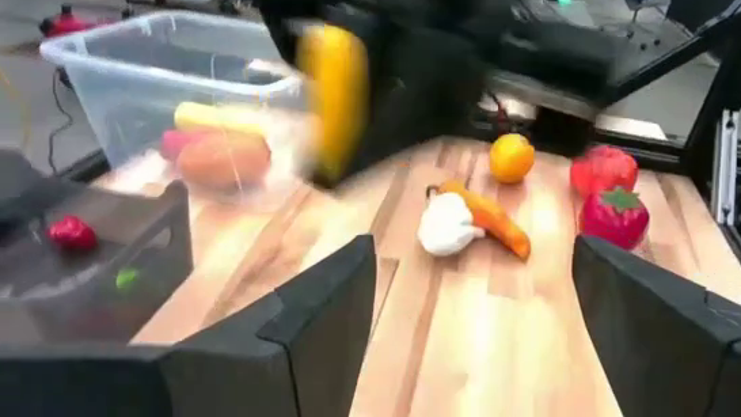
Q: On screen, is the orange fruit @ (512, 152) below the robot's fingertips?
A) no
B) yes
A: A)
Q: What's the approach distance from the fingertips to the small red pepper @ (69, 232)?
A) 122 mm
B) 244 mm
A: B)
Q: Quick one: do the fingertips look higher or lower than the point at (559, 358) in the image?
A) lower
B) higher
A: B)
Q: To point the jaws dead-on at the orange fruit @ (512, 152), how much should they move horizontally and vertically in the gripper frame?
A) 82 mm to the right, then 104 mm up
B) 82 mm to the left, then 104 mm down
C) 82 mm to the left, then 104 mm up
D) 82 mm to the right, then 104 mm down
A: D)
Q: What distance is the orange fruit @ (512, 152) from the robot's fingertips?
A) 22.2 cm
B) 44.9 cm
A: B)
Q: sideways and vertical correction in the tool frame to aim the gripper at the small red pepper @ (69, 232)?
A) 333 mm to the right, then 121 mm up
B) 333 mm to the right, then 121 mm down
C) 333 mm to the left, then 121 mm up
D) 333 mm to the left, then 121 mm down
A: D)
